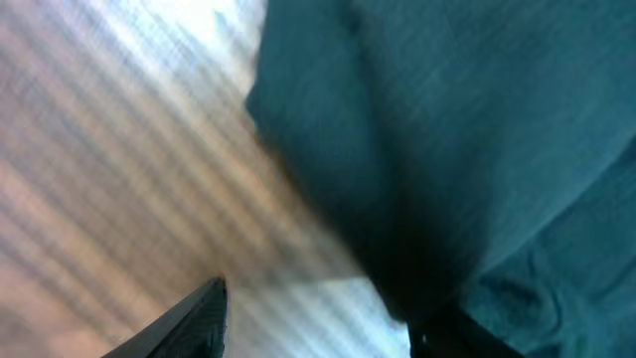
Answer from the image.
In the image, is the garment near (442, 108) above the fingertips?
yes
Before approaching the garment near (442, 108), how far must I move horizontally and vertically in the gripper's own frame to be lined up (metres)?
right: 0.035 / up: 0.051
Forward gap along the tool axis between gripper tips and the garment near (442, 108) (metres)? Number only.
0.016
